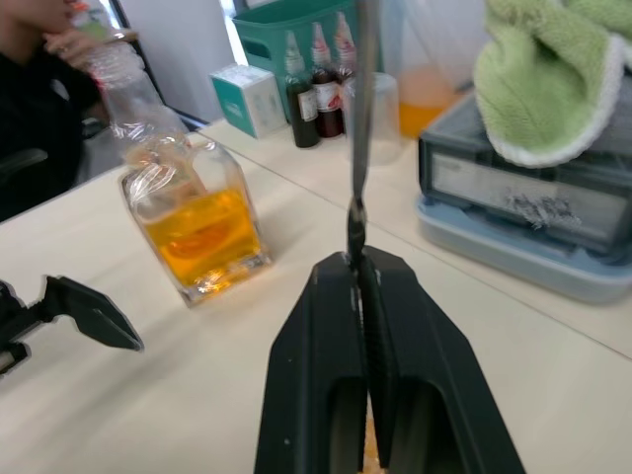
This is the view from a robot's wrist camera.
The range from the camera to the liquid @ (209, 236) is 12.6 inches.
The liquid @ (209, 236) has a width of 3.0 inches.
